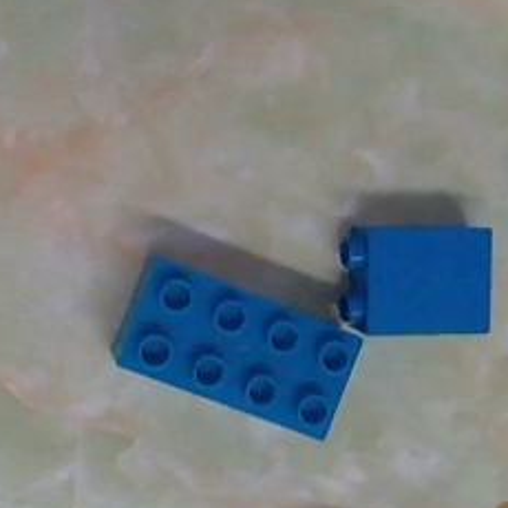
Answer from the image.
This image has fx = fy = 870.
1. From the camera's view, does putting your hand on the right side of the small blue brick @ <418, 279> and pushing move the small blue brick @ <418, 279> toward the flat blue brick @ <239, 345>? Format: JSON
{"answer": "yes"}
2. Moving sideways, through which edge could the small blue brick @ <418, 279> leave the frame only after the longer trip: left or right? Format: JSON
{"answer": "left"}
